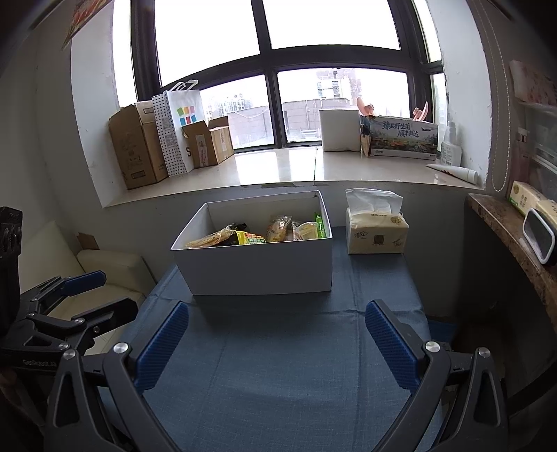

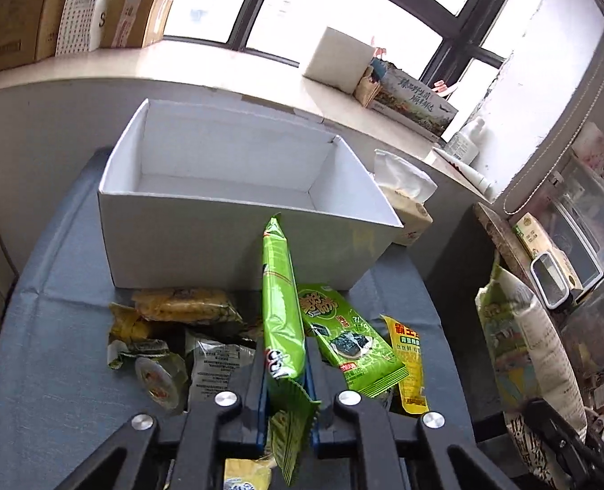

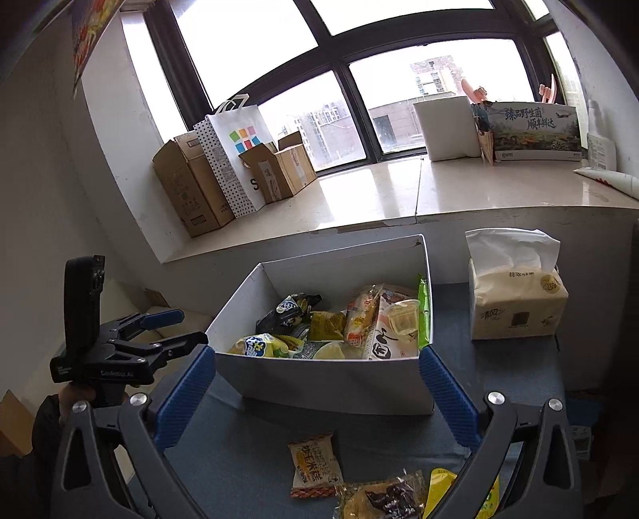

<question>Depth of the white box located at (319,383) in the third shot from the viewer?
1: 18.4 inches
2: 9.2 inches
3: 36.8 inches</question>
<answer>2</answer>
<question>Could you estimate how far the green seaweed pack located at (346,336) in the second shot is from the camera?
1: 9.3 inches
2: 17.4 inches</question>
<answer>1</answer>
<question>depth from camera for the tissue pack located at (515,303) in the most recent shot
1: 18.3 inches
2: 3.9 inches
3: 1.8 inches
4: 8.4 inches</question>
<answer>4</answer>
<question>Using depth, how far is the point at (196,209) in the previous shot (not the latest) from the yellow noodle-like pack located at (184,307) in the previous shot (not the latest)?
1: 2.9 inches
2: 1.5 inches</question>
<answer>1</answer>
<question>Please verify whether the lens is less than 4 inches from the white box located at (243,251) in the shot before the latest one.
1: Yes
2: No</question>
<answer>2</answer>
